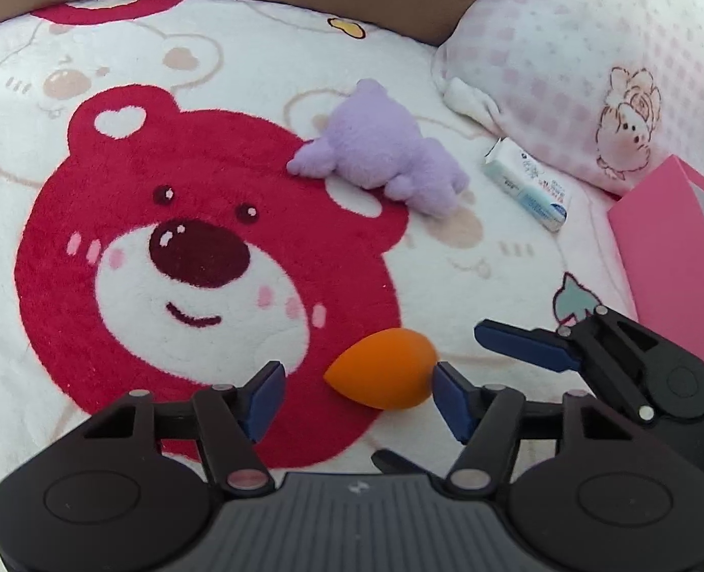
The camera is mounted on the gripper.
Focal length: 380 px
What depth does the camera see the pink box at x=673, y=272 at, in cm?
The pink box at x=673, y=272 sits 24.9 centimeters from the camera.
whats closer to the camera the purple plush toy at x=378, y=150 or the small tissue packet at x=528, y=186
The nearer to the camera, of the purple plush toy at x=378, y=150 and the small tissue packet at x=528, y=186, is the purple plush toy.
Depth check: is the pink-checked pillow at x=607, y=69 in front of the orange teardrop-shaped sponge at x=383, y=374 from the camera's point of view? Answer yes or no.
No.
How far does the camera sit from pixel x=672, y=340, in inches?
The estimated depth of pixel x=672, y=340 from the camera is 9.6 inches.
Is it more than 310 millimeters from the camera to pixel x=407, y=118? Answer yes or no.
No.
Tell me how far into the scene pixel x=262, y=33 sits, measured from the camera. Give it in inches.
The camera is separated from pixel x=262, y=33 by 10.8 inches.
